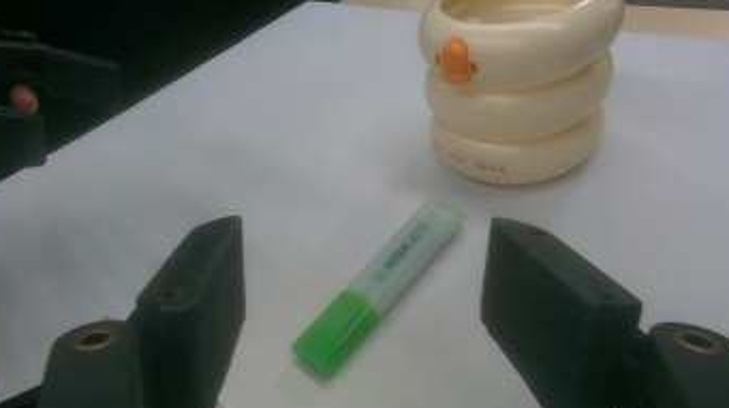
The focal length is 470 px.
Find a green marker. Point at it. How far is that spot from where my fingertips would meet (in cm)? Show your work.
Where the fingertips would meet: at (358, 245), depth ≈ 11.2 cm
Green marker: at (334, 336), depth ≈ 21.9 cm
Forward = object depth - fingertip depth = 21.9 - 11.2 = 10.7 cm
Right of the fingertips ≈ -0.3 cm
Down from the fingertips ≈ 4.9 cm
Straight-line distance = √(forward² + right² + down²) = √(10.7² + (-0.3)² + 4.9²) = 11.8 cm
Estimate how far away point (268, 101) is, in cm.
43.8
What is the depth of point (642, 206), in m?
0.246
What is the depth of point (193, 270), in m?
0.078
